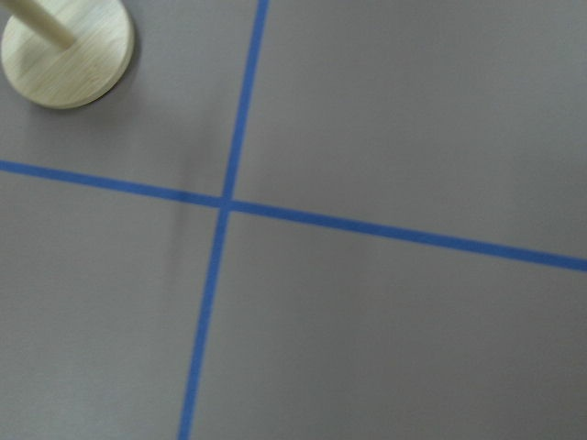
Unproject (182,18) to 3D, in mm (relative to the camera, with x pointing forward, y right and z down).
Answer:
(390, -102, -186)

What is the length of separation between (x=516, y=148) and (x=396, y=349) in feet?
0.616

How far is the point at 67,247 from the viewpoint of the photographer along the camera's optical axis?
379mm

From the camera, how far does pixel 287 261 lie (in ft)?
1.165

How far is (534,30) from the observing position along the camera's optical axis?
35.2cm

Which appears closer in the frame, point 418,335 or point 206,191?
point 418,335

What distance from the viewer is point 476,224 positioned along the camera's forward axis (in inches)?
13.42

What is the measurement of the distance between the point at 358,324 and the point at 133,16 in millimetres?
343

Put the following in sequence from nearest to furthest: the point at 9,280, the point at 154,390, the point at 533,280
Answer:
the point at 533,280, the point at 154,390, the point at 9,280

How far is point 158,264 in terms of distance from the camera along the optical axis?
14.47 inches

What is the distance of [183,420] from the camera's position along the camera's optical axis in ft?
1.153

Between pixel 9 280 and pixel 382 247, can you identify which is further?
pixel 9 280

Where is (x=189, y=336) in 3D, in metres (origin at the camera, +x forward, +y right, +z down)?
(0.358, -0.088, 0.096)

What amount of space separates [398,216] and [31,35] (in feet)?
1.218

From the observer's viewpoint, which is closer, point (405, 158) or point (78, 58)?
point (405, 158)

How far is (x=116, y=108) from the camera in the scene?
1.272 ft

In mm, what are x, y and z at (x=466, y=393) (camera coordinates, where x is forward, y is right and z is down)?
(328, 133, 132)

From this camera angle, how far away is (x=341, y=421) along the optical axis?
0.337 m

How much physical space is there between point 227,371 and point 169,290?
3.32 inches

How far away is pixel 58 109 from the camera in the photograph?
39.5cm

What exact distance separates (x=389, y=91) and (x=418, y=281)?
16.1 cm

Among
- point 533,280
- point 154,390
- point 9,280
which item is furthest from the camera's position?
point 9,280

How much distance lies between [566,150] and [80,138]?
16.34 inches
